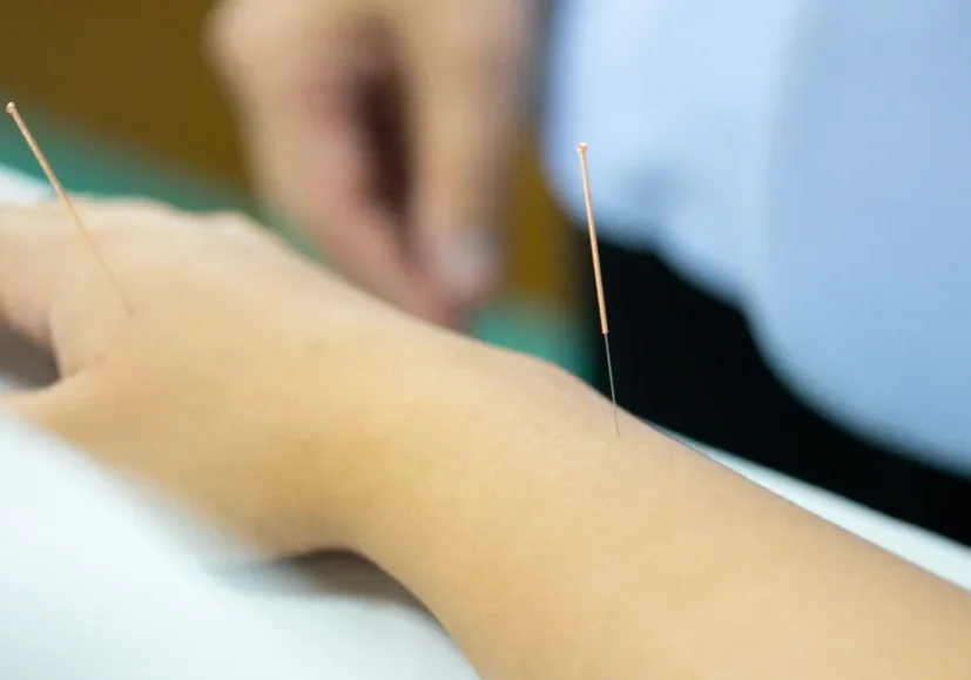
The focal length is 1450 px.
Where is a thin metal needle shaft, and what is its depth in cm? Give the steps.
Location: (598, 277)
Opposite edges: (581, 143), (619, 435)
Size in pixels = sqrt((619 - 581)^2 + (435 - 143)^2) = 294 px
True size ≈ 4.5 cm
Distance = focal length * true size / size in pixels = 1450 * 4.5 / 294 = 22.2 cm
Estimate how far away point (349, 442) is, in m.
0.249
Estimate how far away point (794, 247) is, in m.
0.305
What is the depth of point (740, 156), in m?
0.311
